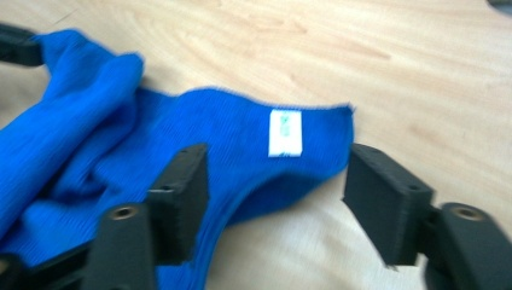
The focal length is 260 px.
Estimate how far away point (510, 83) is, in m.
0.172
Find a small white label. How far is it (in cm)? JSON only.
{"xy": [285, 135], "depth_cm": 17.6}
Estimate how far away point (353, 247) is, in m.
0.139
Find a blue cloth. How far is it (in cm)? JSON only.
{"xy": [89, 145], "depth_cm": 16.8}
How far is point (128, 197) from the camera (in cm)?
15.5
